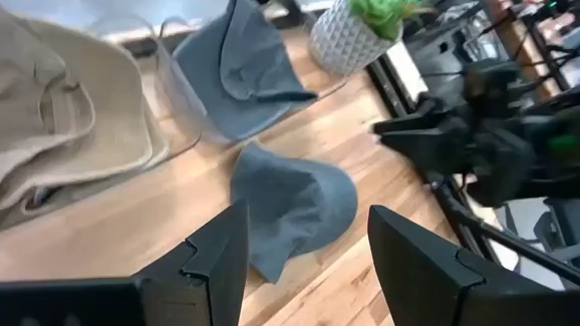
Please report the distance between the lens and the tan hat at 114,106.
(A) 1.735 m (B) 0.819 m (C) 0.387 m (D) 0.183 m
(C) 0.387 m
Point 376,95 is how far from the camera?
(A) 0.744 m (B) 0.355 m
(A) 0.744 m
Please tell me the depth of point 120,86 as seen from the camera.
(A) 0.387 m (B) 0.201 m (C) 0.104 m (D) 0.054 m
(A) 0.387 m
